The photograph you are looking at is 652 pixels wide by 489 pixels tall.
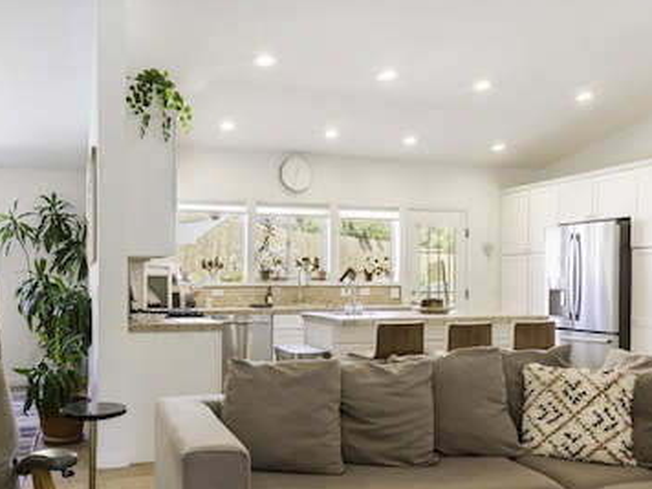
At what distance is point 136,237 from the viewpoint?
4.31 m

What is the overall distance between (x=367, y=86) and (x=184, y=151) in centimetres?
219

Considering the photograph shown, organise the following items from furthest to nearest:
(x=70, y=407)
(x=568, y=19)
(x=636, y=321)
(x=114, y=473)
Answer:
(x=636, y=321) > (x=568, y=19) > (x=114, y=473) > (x=70, y=407)

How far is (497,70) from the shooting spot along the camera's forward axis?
223 inches

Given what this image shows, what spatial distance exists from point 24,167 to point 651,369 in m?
6.53

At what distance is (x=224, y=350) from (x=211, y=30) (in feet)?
7.36

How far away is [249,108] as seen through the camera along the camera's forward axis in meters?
6.06

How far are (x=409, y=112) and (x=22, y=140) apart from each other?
3802 mm

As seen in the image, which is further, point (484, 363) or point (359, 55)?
point (359, 55)

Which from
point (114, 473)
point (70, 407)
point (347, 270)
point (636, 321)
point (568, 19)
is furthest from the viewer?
point (347, 270)

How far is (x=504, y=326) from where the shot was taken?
524 centimetres

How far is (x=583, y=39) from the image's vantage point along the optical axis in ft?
17.1

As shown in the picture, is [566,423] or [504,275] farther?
[504,275]

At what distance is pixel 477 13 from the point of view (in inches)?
184

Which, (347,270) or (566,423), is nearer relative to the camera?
(566,423)

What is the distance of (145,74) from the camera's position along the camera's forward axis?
4.37 metres

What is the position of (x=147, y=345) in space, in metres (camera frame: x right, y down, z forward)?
(-1.17, 0.66, 4.07)

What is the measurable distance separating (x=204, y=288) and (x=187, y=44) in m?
2.85

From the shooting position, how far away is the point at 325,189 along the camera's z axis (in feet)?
24.3

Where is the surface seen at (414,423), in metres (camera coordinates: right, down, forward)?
(0.35, 0.72, 2.52)

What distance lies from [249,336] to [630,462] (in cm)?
291

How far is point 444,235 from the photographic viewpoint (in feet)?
25.9

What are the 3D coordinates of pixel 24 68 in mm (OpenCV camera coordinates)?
(-2296, -1324, 4878)
